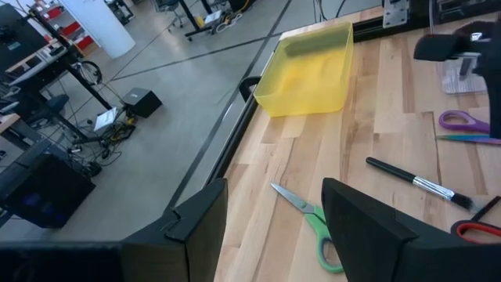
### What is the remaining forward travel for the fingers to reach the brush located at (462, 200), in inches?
6.4 in

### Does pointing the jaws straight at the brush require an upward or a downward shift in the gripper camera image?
Down

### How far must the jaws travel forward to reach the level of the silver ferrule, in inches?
7.9 in

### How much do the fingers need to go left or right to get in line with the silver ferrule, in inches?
8.3 in to the right

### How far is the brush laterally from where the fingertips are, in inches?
9.4 in to the right

